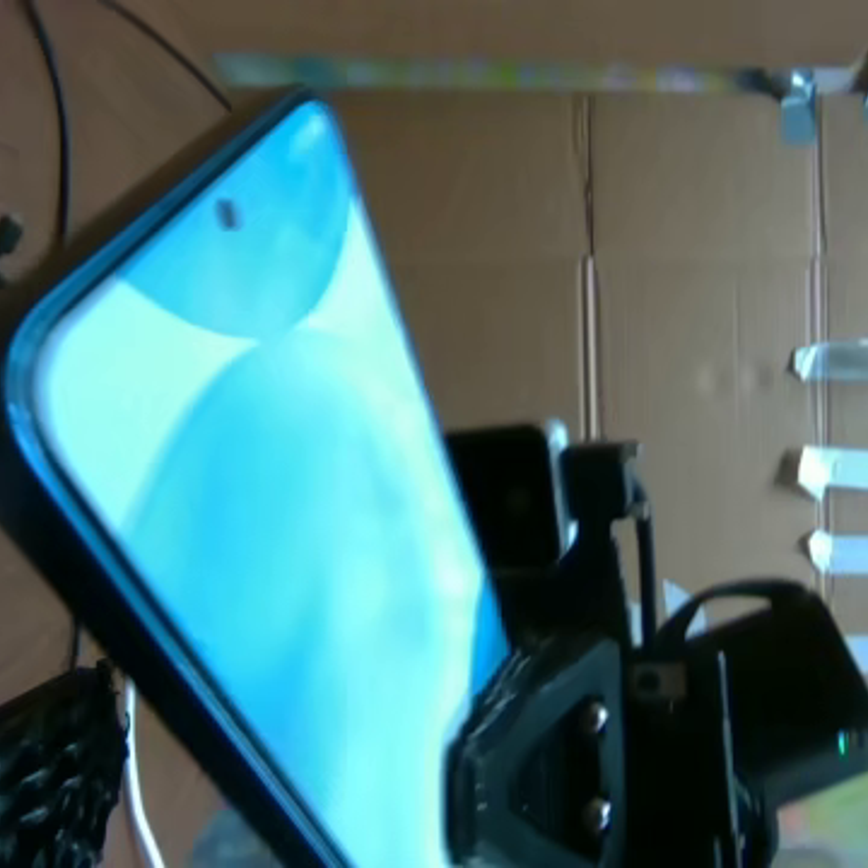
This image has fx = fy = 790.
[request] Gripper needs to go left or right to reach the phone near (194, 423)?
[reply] Left
